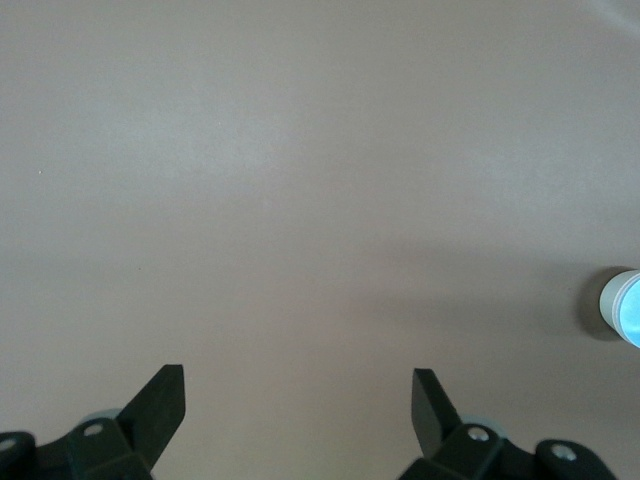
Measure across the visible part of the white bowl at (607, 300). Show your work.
Physical span ≈ 9.5 cm
Edges: (619, 273), (619, 335)
Apparent span = 335 - 273 = 62 px
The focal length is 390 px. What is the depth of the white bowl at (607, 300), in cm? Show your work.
Depth = focal length · physical span / apparent span = 390 · 9.5 / 62 = 59.8 cm
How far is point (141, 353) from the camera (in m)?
0.628
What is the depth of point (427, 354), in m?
0.620
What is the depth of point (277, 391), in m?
0.633
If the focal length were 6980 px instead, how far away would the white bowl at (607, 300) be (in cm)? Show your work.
Depth = focal length · physical span / apparent span = 6980 · 9.5 / 62 = 1069.5 cm
